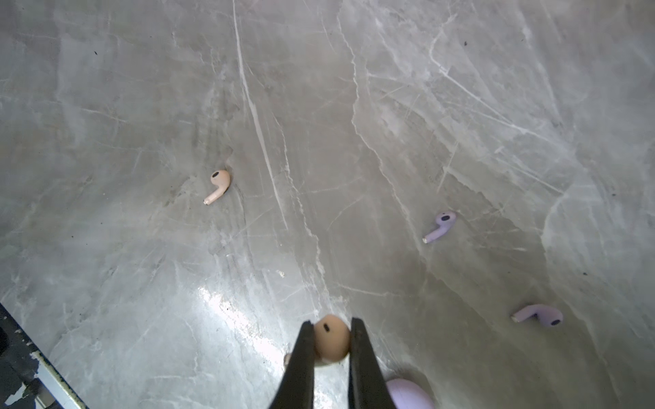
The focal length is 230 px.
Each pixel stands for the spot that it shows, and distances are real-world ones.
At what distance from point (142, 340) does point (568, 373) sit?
34.2 cm

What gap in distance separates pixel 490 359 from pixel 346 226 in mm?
149

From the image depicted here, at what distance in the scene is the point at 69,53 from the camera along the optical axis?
0.24 metres

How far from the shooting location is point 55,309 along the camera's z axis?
0.20 meters

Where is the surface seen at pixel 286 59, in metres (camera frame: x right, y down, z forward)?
(-0.041, -0.138, 0.236)

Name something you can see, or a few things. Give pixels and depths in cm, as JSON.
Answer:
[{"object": "pink earbud", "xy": [331, 343], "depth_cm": 9.0}, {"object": "lavender case", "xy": [408, 394], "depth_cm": 16.3}, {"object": "lavender earbud", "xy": [441, 225], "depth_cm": 19.5}, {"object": "grey table", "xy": [142, 105], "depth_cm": 22.9}]

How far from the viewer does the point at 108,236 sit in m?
0.21

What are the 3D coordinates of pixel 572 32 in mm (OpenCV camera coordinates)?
(254, -165, 236)

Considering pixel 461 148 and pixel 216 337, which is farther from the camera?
pixel 461 148

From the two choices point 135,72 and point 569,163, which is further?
point 135,72

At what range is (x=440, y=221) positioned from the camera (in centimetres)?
19.3

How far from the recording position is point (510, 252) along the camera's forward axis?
19.7 cm

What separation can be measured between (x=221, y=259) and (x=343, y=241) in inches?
4.20

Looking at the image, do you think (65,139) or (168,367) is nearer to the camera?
(168,367)

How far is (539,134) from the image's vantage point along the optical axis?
0.22 metres

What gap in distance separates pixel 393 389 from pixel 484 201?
16.3 cm

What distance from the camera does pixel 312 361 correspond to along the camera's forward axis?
0.08 m

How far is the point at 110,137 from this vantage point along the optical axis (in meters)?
0.22
